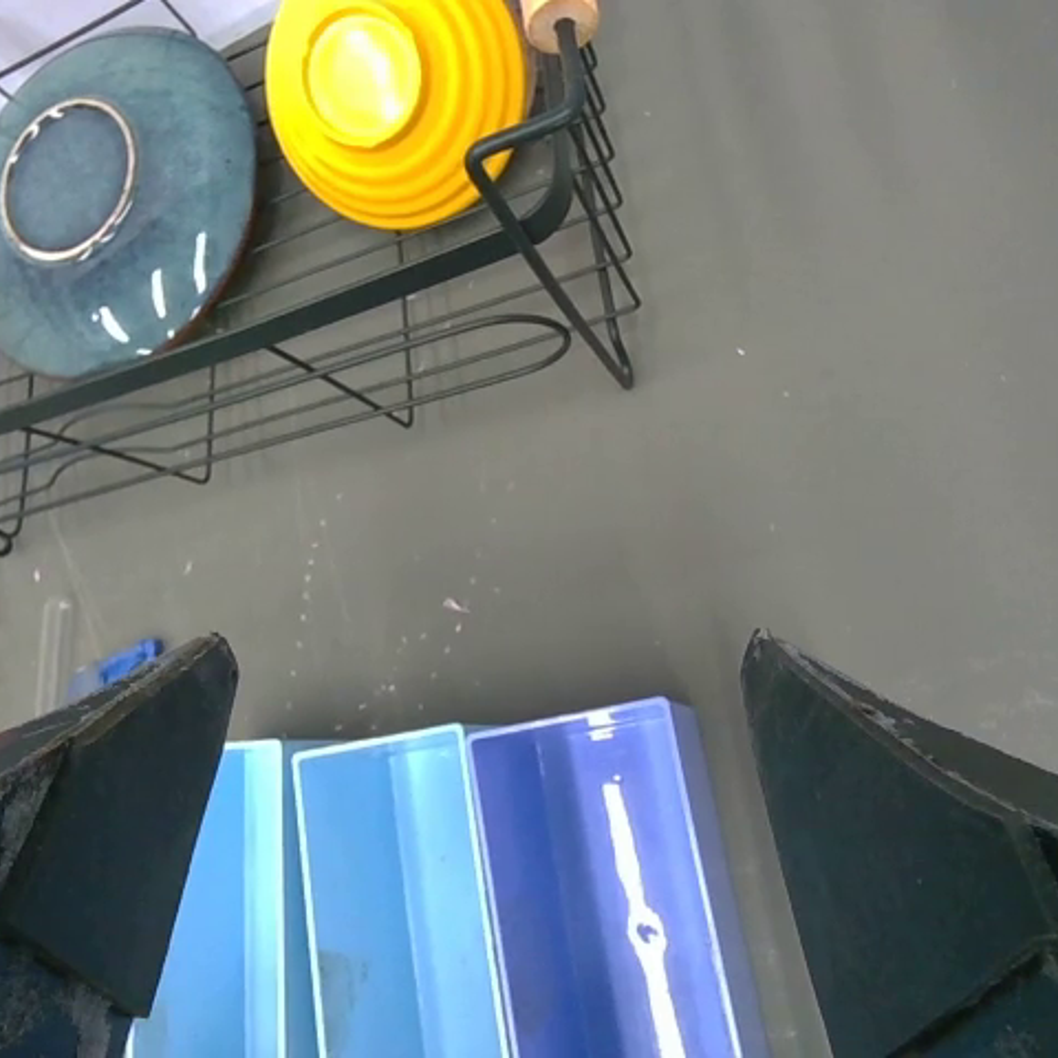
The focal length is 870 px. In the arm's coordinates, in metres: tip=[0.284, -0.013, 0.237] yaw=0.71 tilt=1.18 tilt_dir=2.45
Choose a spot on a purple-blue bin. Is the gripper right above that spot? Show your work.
Purple-blue bin: at (624, 959)
Going straight down, the gripper lands at: (671, 715)
Error right in the picture ≈ -0.036 m
Error up in the picture ≈ -0.090 m
Picture right, in the arm's axes = (cos(yaw), sin(yaw)) = (cos(0.71), sin(0.71)) = (0.758, 0.652)
Picture up, in the arm's axes = (-sin(yaw), cos(yaw)) = (-0.652, 0.758)
Move = error right × picture right + error up × picture up = -0.036 × (0.758, 0.652) + (-0.090) × (-0.652, 0.758) = (0.031, -0.092) m
New position = tip + move = (0.284, -0.013) + (0.031, -0.092) = (0.315, -0.105) m
Distance to move = √(0.031² + (-0.092)²) = 0.097 m
Lined up (within 0.02 m)? 0.097 ≥ 0.02, so no
